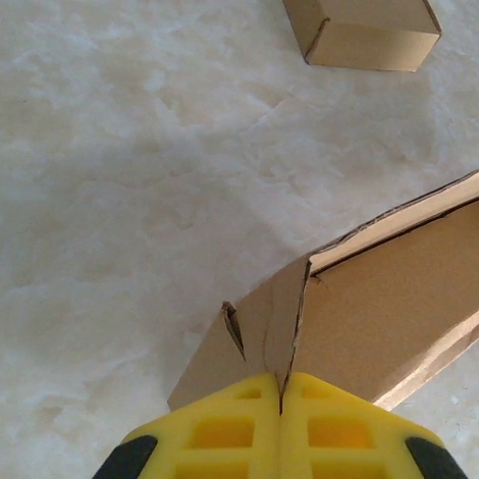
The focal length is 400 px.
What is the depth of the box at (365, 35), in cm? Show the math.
Physical size ~ 15.6 cm
Edges: (296, 35), (439, 35)
Size in the image = 439 - 296 = 143 px
Depth = focal length * physical size / size in the image = 400 * 15.6 / 143 = 43.6 cm
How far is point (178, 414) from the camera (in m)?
0.071
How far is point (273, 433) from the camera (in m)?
0.065
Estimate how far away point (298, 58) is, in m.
0.410
